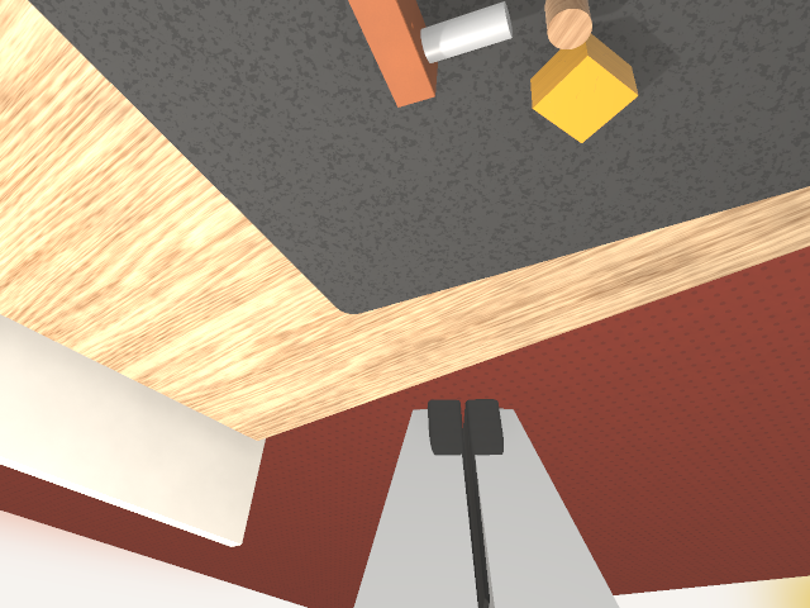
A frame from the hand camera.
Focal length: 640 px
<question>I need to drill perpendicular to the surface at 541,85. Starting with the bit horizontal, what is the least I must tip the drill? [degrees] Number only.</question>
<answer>0</answer>
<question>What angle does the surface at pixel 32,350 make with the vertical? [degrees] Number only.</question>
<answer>0</answer>
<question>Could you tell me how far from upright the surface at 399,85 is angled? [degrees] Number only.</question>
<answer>90</answer>
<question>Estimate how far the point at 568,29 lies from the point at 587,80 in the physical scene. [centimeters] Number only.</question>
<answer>3.1</answer>
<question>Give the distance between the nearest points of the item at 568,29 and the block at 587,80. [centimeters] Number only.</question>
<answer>0.6</answer>
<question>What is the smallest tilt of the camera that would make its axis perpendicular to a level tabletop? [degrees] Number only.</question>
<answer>53</answer>
